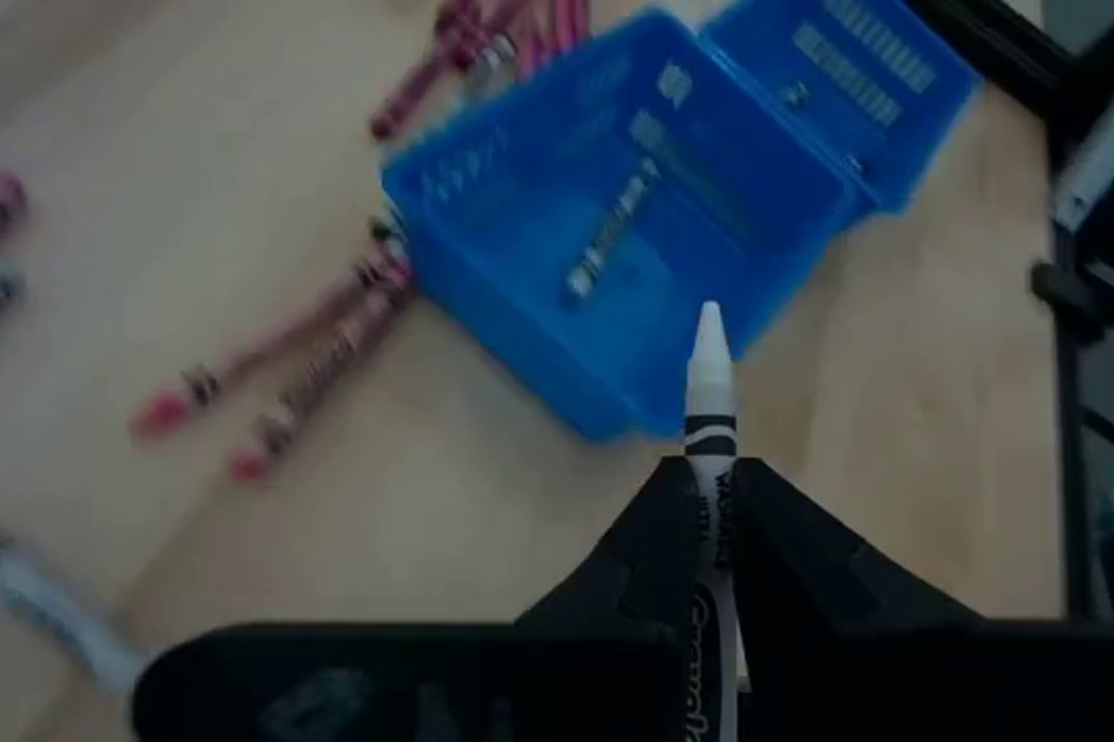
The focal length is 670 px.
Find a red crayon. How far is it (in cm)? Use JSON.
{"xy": [359, 332], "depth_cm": 21.7}
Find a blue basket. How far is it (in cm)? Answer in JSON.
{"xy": [506, 186], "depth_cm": 25.1}
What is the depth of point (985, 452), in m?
0.33
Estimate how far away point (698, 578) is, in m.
0.10
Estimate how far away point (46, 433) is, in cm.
17.8
